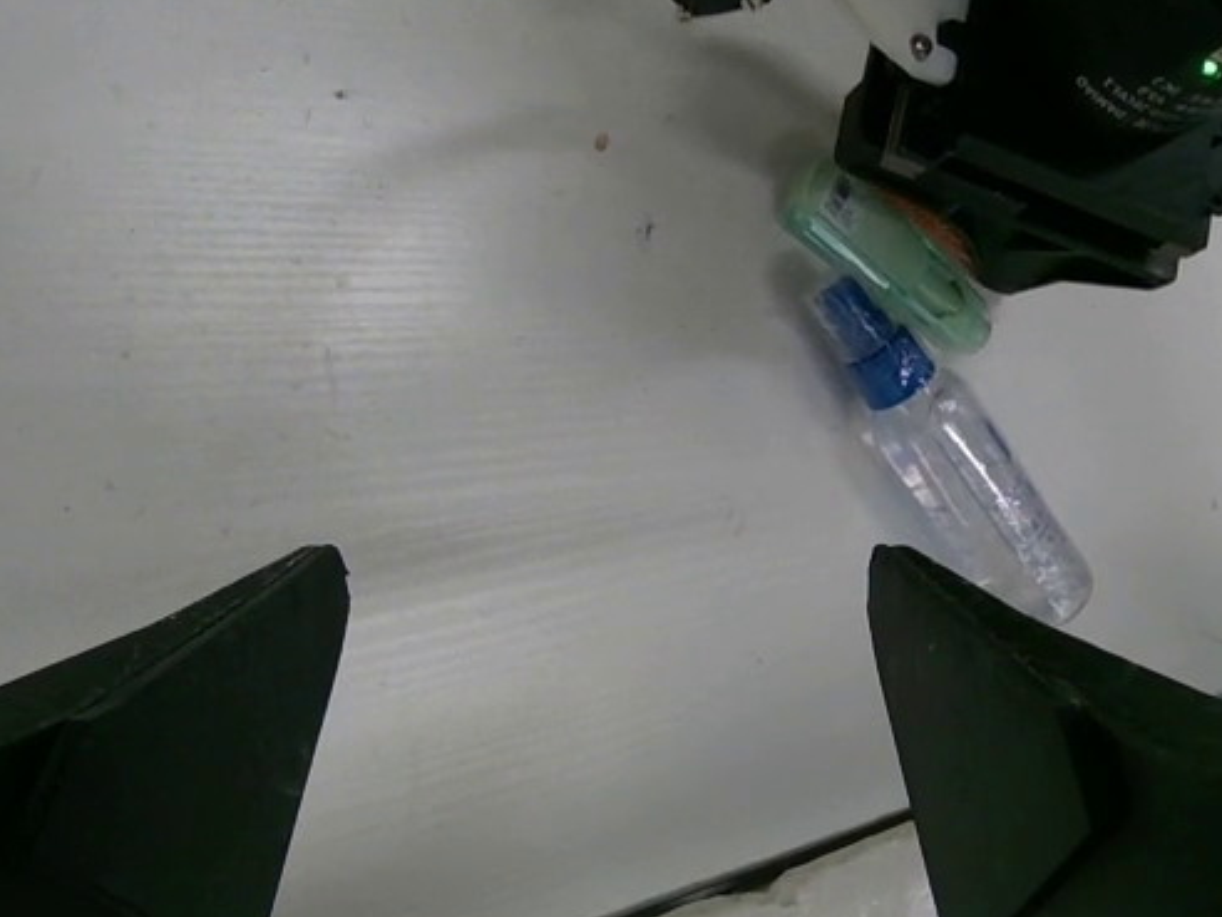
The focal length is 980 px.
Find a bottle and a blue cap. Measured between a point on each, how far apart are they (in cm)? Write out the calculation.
Bottle: at (1004, 540), depth: about 29.2 cm
Blue cap: at (887, 361), depth: about 28.1 cm
Gap in the image plane: about 6.5 cm
Depth gap = 29.2 - 28.1 = 1.1 cm
Distance = sqrt(gap in the image plane^2 + depth gap^2) = sqrt(6.5^2 + 1.1^2) = 6.6 cm
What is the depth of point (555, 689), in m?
0.25
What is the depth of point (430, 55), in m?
0.25
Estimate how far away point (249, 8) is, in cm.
22.7
